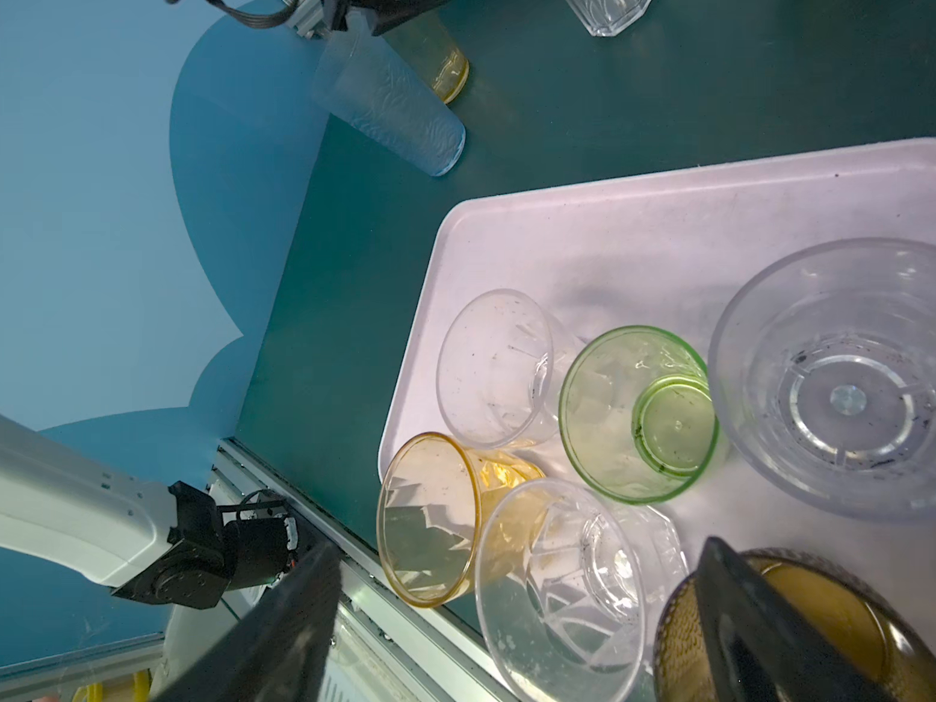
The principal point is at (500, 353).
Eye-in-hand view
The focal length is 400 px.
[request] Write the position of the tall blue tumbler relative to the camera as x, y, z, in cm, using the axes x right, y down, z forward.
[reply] [-12.6, -20.4, 35.9]
